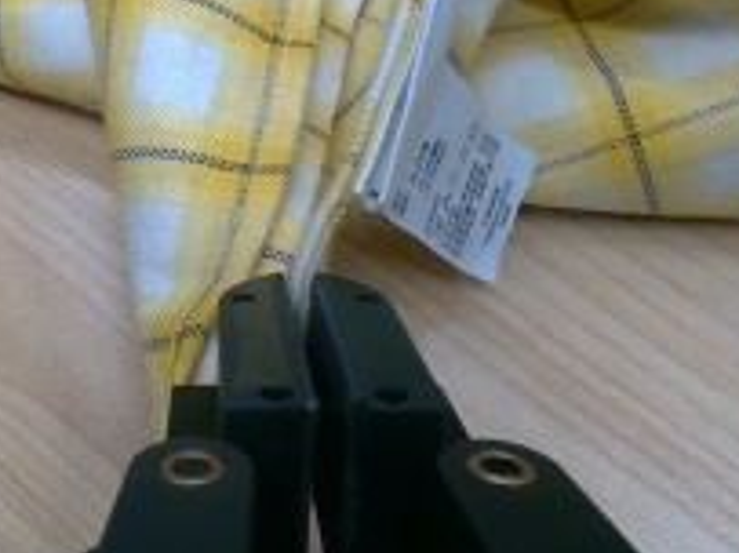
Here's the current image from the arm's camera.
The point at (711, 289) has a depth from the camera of 16.8 centimeters.
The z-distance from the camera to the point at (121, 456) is 12.7 centimeters.
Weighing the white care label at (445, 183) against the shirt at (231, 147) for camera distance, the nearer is the shirt.
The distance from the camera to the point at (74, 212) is 15.3 centimeters.
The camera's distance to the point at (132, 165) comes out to 11.2 centimeters.
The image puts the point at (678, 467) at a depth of 14.5 centimeters.
